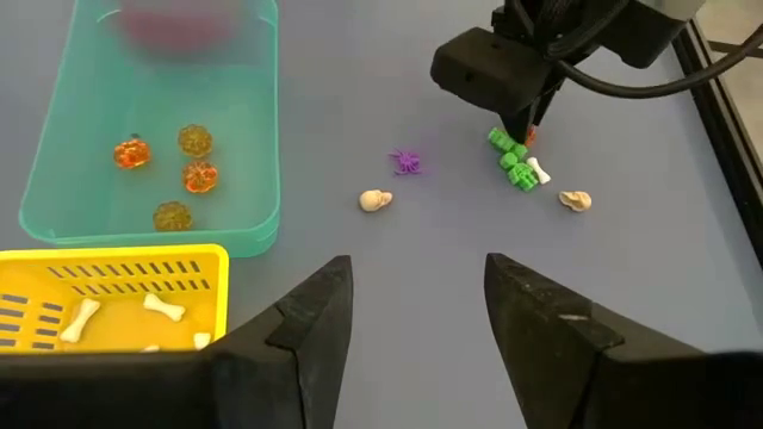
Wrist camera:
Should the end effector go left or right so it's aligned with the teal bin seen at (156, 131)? left
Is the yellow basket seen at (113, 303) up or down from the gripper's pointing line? down
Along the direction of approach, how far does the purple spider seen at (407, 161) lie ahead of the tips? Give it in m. 0.21
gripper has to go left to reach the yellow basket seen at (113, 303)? Yes.
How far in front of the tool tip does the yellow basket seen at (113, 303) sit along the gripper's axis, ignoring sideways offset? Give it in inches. 4
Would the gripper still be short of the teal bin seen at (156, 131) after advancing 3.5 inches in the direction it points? Yes.
